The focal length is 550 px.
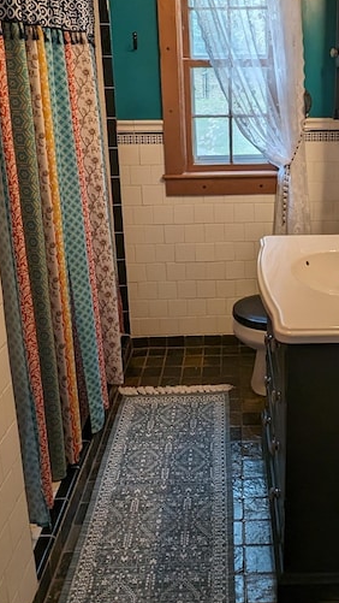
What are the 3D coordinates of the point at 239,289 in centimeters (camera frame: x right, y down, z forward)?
(40, -9, 304)

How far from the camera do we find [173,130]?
2.73m

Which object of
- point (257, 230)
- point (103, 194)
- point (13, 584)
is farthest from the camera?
point (257, 230)

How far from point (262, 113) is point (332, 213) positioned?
0.69 m

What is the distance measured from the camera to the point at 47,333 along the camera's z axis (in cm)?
199

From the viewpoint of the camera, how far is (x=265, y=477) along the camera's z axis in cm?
217

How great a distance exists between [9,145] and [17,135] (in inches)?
4.6

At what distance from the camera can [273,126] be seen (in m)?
2.58

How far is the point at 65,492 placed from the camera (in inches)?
88.6

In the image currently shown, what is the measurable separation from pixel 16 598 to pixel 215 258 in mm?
1758

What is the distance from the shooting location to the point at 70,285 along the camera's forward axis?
7.23ft

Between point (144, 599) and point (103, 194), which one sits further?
point (103, 194)

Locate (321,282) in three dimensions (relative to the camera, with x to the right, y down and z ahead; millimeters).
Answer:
(514, -74, 1816)

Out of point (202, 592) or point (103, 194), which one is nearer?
point (202, 592)

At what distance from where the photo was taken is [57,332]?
208 cm

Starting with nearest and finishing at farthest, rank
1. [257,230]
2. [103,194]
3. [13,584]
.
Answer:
[13,584]
[103,194]
[257,230]

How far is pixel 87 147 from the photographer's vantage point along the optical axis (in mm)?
2249

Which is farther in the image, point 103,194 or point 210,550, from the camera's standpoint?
point 103,194

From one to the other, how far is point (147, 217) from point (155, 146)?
378mm

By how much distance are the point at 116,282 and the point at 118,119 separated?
83cm

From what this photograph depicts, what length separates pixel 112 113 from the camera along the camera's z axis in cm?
275

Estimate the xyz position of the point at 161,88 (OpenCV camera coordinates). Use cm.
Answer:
(-4, -108, 267)

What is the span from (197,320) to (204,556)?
4.66 feet
